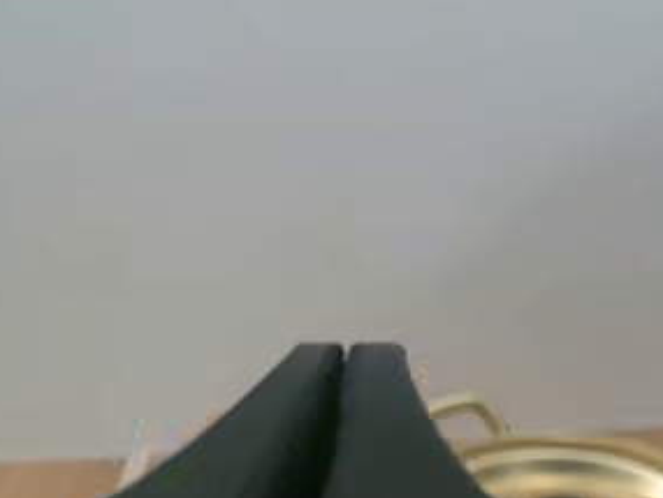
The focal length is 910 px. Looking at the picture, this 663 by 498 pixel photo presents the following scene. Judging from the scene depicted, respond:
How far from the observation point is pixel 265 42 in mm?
466

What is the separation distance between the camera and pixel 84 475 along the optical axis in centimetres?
55.5

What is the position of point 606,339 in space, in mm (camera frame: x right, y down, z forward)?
(162, 53, 525)

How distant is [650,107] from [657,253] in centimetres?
8.7

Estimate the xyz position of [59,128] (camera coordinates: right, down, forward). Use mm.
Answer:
(-142, -65, 491)

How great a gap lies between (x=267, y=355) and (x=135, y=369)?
7.6cm

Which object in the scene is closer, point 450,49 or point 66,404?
point 450,49

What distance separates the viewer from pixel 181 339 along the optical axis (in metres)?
0.538

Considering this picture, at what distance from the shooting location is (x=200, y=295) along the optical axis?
0.526 meters

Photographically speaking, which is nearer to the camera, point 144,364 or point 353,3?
point 353,3

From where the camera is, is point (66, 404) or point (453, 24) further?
point (66, 404)

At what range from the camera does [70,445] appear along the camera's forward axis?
1.867 ft

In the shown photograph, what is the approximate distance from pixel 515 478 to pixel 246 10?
262 millimetres

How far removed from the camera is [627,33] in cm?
45.3

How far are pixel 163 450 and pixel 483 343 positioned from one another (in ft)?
0.659

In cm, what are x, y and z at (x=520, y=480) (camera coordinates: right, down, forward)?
(8.2, 10.0, 39.5)

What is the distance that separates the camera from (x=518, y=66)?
46.4 centimetres

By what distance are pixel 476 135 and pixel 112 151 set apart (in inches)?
7.65

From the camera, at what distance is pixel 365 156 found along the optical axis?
48.9 cm

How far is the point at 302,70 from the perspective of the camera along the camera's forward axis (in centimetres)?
47.1

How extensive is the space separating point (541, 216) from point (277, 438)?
0.422 m
